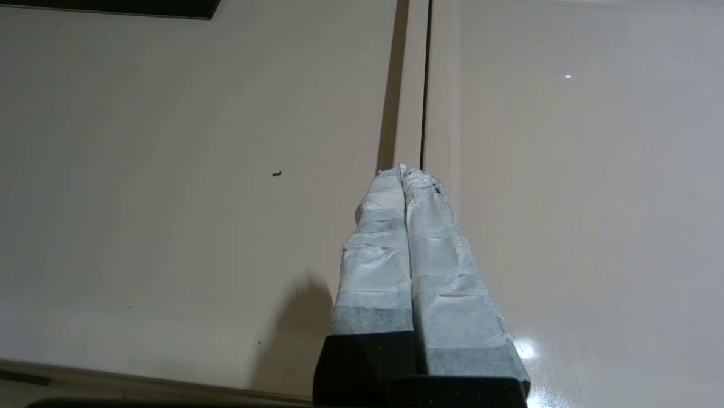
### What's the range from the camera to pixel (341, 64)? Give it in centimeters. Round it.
About 31 cm from the camera.

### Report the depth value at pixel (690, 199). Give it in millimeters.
It's roughly 251 mm from the lens.

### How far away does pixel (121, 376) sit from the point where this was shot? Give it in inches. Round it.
Depth: 8 in.

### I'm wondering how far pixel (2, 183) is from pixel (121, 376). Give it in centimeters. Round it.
Around 17 cm, point to point.

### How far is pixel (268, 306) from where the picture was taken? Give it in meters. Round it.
Roughly 0.22 m from the viewpoint.

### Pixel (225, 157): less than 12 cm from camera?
No

